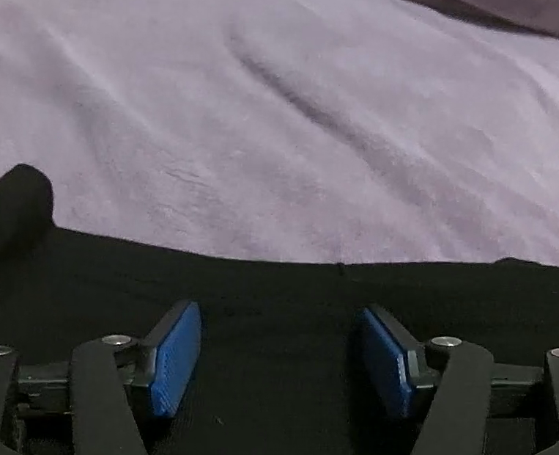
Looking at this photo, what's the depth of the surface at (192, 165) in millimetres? ~211 millimetres
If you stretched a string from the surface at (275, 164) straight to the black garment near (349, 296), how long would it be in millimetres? ~84 millimetres
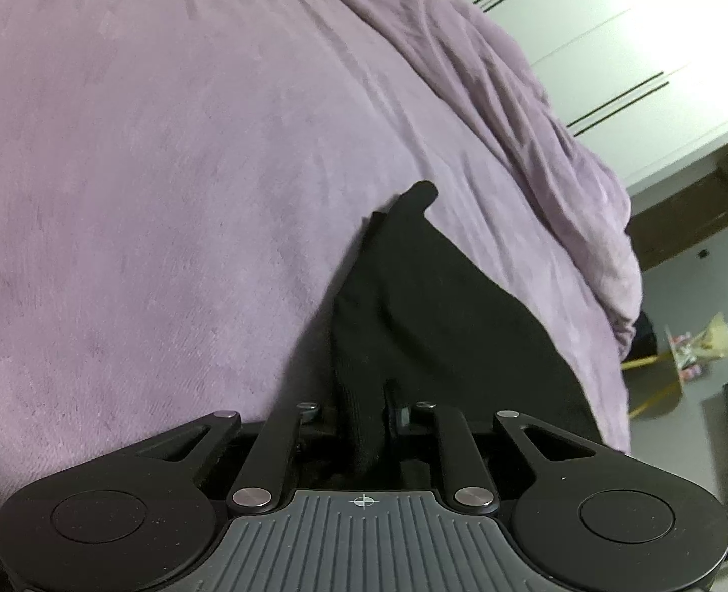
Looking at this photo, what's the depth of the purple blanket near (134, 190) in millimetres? ~122 millimetres
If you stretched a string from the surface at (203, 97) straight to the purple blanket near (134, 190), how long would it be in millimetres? ~81 millimetres
